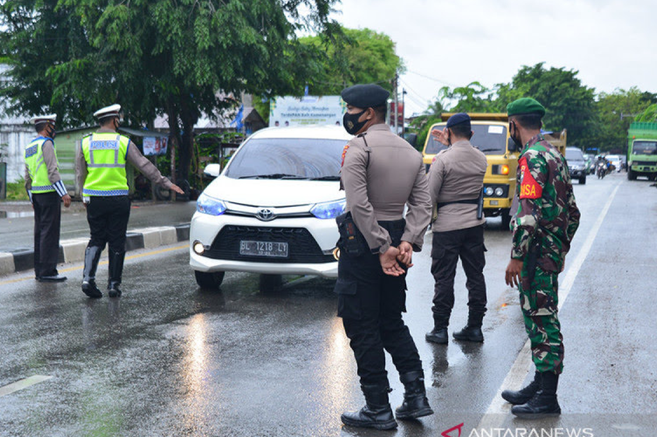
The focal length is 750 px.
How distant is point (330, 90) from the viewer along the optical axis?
5770cm

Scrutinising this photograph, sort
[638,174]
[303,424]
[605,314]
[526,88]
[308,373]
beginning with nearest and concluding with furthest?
[303,424] < [308,373] < [605,314] < [638,174] < [526,88]

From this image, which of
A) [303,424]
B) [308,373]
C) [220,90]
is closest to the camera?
[303,424]

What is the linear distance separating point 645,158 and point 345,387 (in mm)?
41932

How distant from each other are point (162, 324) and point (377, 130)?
10.6 ft

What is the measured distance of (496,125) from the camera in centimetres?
1500

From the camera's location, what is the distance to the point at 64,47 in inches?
851

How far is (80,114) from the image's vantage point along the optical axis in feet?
74.8

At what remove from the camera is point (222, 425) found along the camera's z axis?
158 inches

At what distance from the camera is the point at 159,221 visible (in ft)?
53.6

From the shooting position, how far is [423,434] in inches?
157

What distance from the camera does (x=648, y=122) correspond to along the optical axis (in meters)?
44.6

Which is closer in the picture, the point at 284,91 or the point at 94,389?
the point at 94,389

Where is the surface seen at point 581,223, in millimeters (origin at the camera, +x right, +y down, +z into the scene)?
(5554, 109, 16462)

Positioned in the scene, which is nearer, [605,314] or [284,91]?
[605,314]

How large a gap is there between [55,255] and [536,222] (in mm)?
6279

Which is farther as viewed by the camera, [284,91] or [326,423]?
[284,91]

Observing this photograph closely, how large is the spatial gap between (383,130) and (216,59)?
51.4 ft

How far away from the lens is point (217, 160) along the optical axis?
2596 cm

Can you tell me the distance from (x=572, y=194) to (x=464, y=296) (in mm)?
3685

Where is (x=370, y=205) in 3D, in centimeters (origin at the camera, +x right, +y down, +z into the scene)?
(22, -7, 393)

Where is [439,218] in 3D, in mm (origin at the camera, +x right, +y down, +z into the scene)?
(902, -2, 6077)

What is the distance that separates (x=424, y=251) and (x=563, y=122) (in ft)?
232
